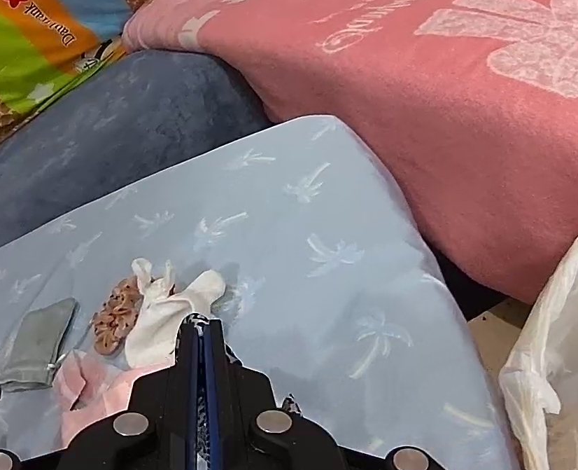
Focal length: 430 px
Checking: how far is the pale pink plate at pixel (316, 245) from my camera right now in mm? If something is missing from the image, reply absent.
absent
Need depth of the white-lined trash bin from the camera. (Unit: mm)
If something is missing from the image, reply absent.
227 mm
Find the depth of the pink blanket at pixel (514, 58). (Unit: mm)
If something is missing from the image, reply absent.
356 mm
